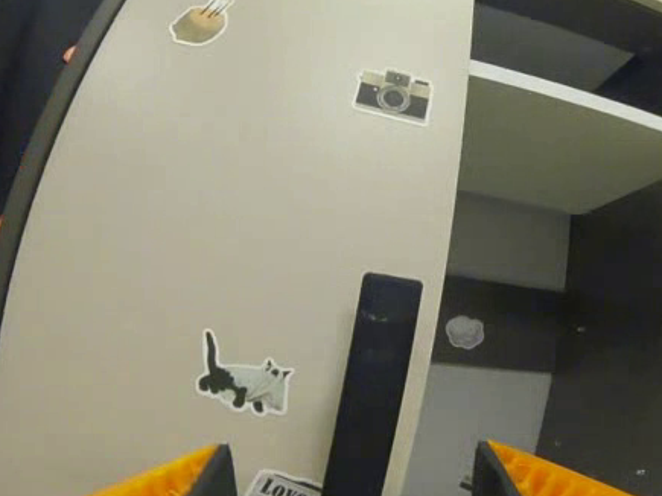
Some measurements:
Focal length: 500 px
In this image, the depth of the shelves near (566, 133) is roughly 0.358 m.
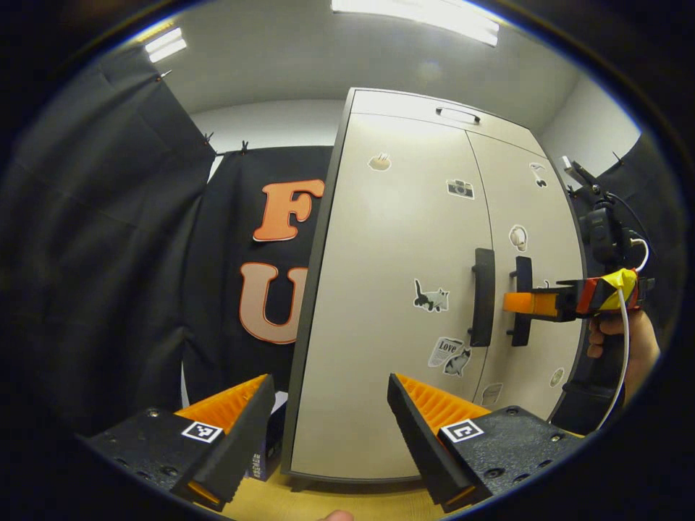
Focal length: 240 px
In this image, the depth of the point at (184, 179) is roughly 0.761 m.
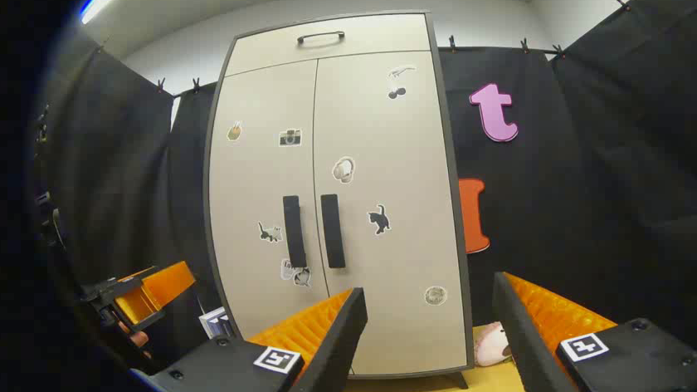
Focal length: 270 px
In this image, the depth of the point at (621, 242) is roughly 0.498 m.
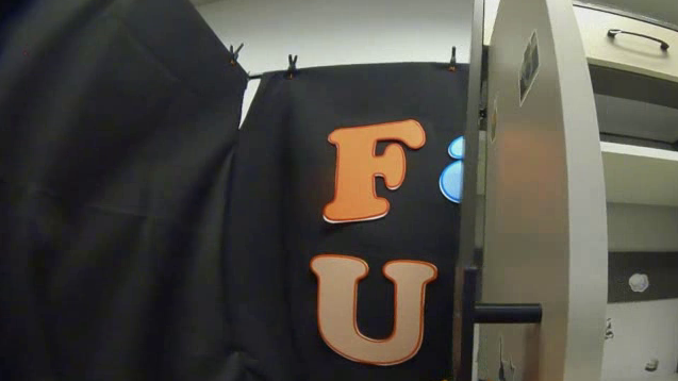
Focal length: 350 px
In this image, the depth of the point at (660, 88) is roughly 0.138 m.
